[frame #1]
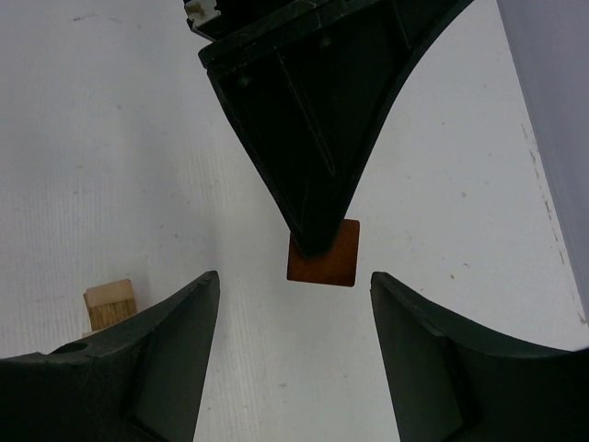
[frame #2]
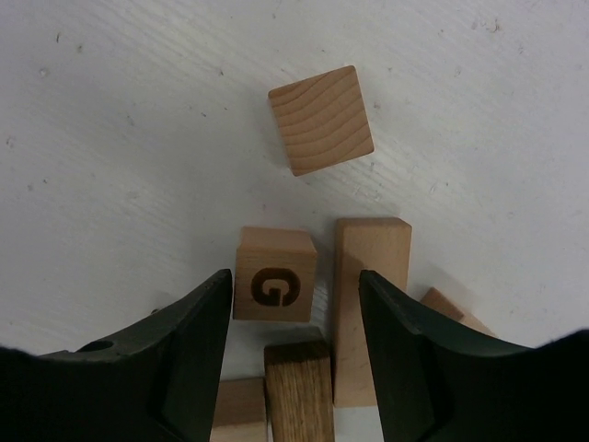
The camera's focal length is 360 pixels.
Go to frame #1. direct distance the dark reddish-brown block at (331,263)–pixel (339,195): 3 cm
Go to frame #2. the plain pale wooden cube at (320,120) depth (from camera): 13 cm
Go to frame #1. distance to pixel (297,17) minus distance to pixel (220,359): -21 cm
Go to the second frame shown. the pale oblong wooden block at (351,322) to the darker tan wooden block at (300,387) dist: 4 cm
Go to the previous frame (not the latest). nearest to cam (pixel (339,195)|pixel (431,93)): pixel (339,195)
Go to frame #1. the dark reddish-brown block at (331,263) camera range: 16 cm
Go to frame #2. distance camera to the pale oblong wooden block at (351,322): 15 cm
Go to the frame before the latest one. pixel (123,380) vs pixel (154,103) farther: pixel (154,103)
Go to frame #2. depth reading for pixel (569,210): 17 cm
